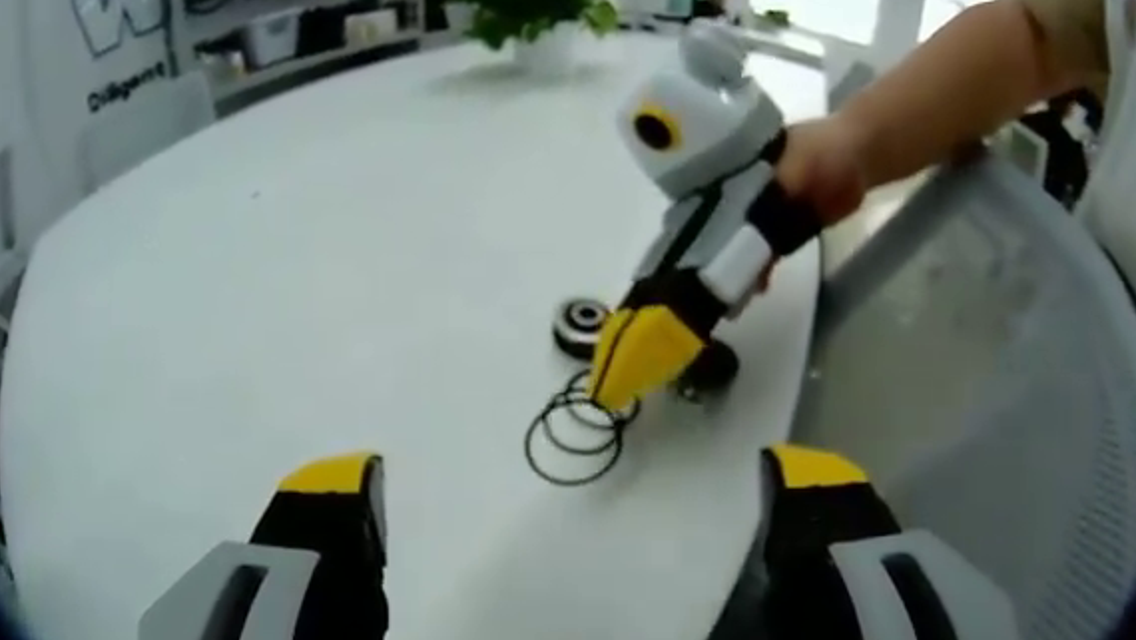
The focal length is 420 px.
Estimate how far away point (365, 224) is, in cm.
37.6
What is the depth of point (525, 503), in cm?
18.4
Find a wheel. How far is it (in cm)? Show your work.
Location: (578, 320)
Edge pixels: (566, 353), (588, 299)
Span in the image = sqrt((588 - 566)^2 + (353 - 299)^2) = 58 px
Physical span ≈ 3.8 cm
Distance from the camera = focal length * physical span / span in the image = 420 * 3.8 / 58 = 27.5 cm
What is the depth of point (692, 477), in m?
0.196
